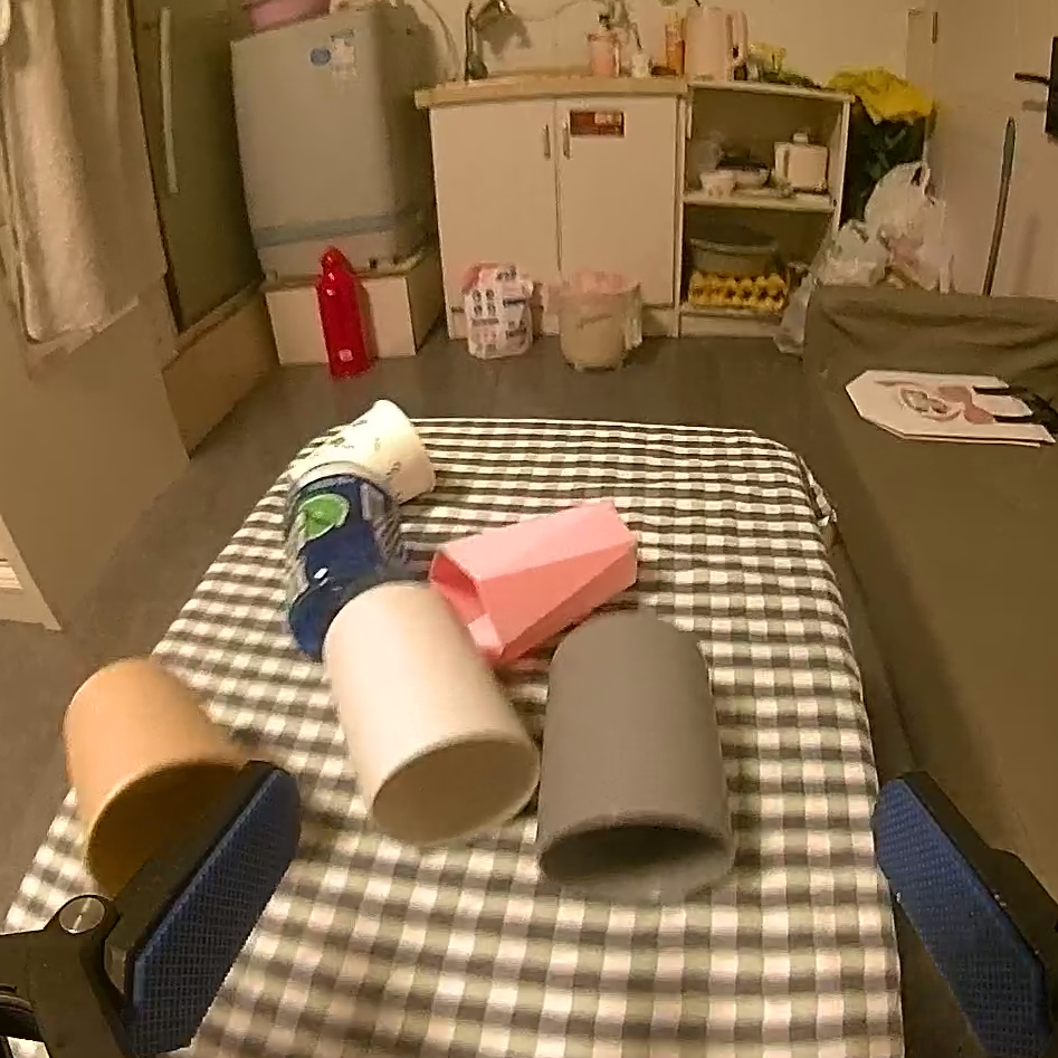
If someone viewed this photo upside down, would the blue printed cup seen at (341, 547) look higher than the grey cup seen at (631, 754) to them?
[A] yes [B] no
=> B
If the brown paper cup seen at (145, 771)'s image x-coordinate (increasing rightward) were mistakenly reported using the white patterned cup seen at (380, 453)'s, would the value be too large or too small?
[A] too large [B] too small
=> A
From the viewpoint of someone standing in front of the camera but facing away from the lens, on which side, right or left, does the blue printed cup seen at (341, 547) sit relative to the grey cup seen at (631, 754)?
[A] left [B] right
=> A
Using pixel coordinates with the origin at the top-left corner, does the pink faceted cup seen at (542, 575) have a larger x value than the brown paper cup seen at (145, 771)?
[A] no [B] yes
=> B
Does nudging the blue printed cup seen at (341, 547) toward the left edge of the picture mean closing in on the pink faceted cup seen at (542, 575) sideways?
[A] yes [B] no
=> B
